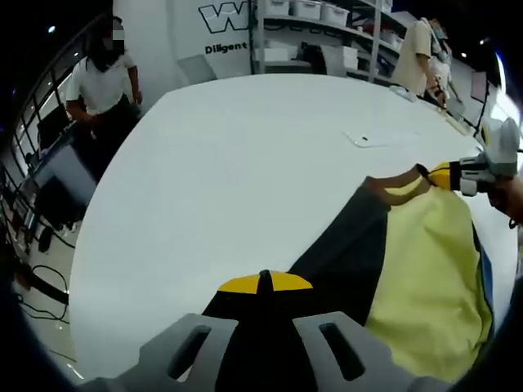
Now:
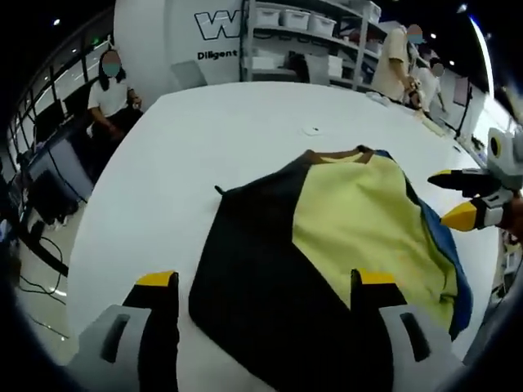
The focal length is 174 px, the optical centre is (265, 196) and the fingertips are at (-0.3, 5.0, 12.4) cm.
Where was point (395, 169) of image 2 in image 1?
[465, 207]
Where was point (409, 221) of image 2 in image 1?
[467, 270]
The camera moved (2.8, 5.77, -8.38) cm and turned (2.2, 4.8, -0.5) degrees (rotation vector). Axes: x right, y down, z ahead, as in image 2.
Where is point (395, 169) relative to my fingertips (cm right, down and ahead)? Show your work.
Match in image 1: (465, 207)
Lens distortion: too large to triangulate
Depth by eye ≈ 21.4 cm
Right of the camera ≈ 20.3 cm
Down from the camera ≈ -4.2 cm
From the fingertips = (right, down, depth) - fingertips = (20.3, -4.2, 21.4) - (-0.3, 5.0, 12.4) = (20.6, -9.2, 9.0) cm
Between the fingers? no
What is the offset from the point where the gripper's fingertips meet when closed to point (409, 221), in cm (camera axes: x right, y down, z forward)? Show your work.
Match in image 1: (467, 270)
Lens distortion: too large to triangulate
Depth by eye ≈ 17.2 cm
Right of the camera ≈ 19.3 cm
Down from the camera ≈ 3.4 cm
From the fingertips = (right, down, depth) - fingertips = (19.3, 3.4, 17.2) - (-0.3, 5.0, 12.4) = (19.6, -1.6, 4.8) cm
Between the fingers? no
